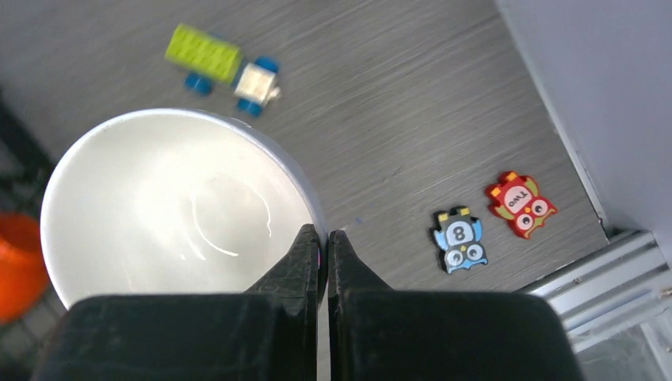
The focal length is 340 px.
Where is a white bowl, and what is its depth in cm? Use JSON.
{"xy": [181, 202], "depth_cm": 17.9}
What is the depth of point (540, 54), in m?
0.40
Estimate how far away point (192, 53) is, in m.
0.33
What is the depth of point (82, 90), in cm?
39.7
